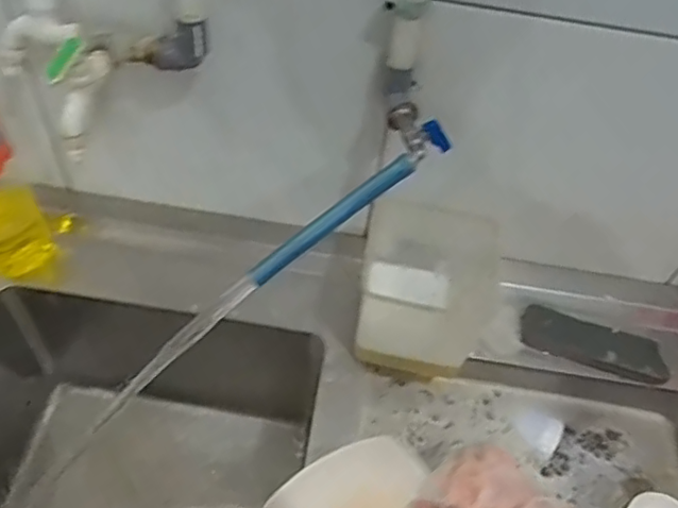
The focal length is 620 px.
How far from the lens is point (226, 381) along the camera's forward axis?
35.76 inches

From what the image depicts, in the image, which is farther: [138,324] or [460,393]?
[138,324]

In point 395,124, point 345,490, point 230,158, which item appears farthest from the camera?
point 230,158

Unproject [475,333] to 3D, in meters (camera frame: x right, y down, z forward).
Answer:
(0.167, 0.097, 0.759)

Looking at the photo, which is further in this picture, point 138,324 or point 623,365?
point 138,324

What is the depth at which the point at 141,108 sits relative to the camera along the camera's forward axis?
692 mm

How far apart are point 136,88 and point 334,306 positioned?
34.0 cm

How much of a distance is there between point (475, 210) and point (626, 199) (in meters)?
0.21

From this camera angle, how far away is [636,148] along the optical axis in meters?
0.71

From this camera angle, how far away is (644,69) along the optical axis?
0.64 metres

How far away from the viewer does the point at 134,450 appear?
0.86 m

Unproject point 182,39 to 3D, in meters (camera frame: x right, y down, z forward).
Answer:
(-0.148, -0.202, 0.587)

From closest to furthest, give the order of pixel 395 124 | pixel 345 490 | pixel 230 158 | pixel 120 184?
1. pixel 345 490
2. pixel 395 124
3. pixel 230 158
4. pixel 120 184

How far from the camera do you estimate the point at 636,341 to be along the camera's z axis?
75.0cm

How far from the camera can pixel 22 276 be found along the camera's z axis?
0.79 metres

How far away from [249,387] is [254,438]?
87 mm

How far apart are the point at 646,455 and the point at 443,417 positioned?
0.26 metres

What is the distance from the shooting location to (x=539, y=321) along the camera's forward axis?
76.0 cm

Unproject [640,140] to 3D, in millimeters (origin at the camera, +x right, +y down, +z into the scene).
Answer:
(340, -128, 699)

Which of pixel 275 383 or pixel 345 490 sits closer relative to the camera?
pixel 345 490

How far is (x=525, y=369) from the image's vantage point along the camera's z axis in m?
0.78

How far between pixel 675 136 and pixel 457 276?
0.915 ft

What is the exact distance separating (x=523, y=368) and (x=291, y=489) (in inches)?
14.94
